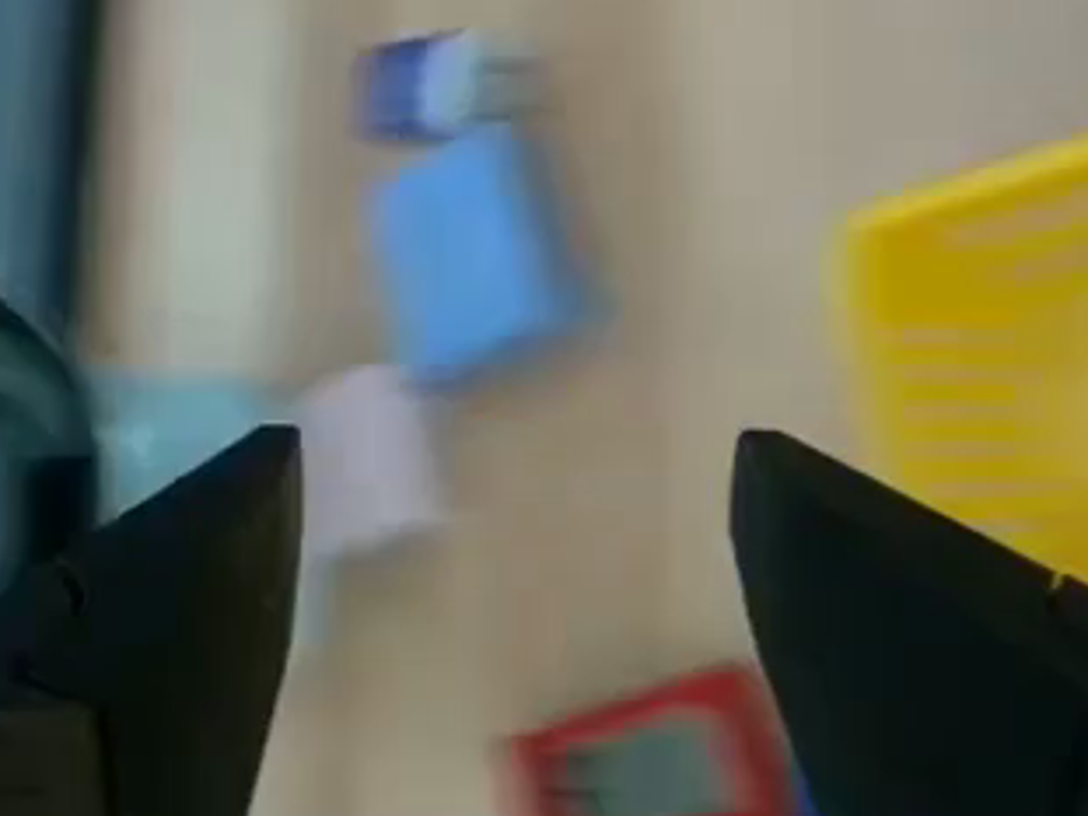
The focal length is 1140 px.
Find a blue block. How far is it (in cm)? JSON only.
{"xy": [474, 253], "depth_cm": 29.0}
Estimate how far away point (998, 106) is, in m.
0.241
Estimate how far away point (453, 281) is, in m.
0.292
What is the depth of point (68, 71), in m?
0.446
